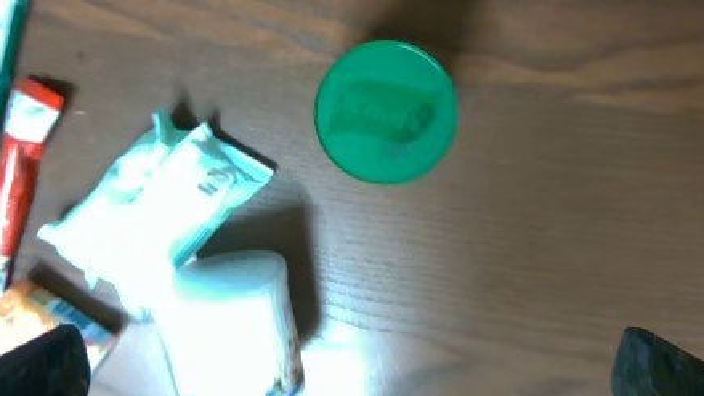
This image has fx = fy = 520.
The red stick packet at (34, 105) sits 11.9 in from the gripper's fingertips.
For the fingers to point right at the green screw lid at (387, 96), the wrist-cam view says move up.
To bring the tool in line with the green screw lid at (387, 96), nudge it right.
